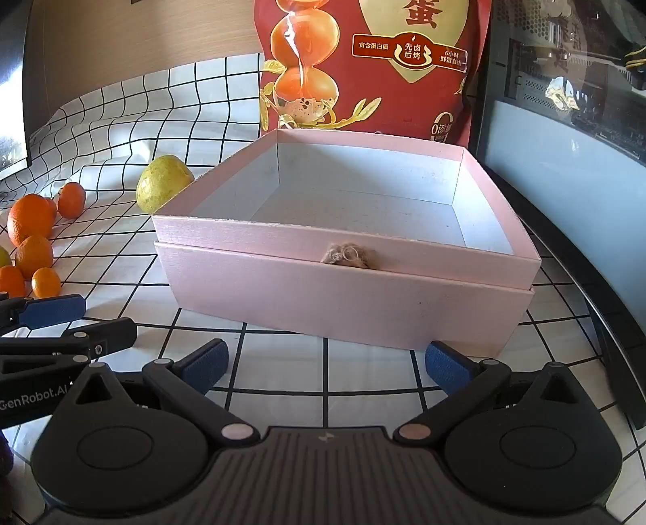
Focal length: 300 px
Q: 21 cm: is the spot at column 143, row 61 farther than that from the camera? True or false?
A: True.
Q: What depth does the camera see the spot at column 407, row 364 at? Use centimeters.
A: 15.1 cm.
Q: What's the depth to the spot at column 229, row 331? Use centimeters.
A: 16.8 cm.
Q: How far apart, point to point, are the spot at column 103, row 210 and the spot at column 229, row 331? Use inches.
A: 11.7 in.
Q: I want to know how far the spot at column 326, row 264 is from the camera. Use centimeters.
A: 13.3 cm.
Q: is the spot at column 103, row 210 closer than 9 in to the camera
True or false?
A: False.
